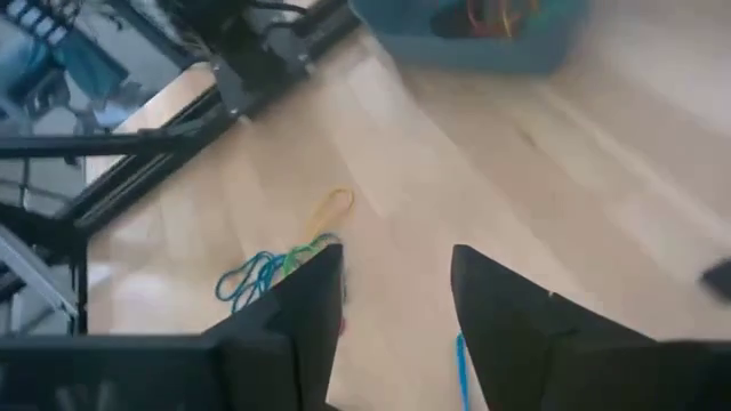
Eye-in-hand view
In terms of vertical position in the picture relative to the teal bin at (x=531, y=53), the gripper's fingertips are further down.
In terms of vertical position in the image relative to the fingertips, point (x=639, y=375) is further down.
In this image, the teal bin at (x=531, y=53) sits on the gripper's right.
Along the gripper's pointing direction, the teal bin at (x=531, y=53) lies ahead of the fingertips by 0.225 m.
